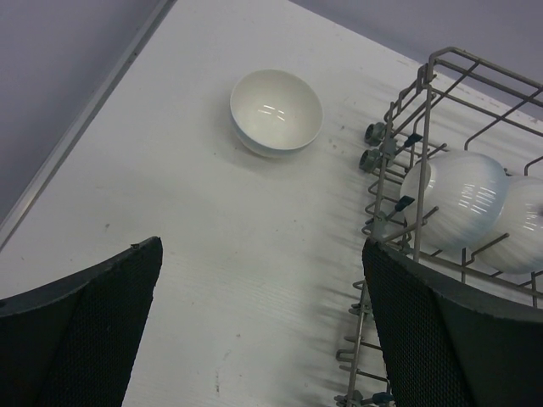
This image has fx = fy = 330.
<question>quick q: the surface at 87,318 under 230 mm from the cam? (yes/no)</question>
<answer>yes</answer>
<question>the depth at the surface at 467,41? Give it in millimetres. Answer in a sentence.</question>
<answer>The distance from the camera to the surface at 467,41 comes out to 540 mm.</answer>
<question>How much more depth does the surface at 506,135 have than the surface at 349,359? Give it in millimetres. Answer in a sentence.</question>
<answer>Compared with the surface at 349,359, the surface at 506,135 is farther from the lens by 199 mm.</answer>
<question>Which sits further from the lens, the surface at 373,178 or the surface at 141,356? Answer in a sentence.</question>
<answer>As for the surface at 141,356 and the surface at 373,178, the farther away is the surface at 373,178.</answer>
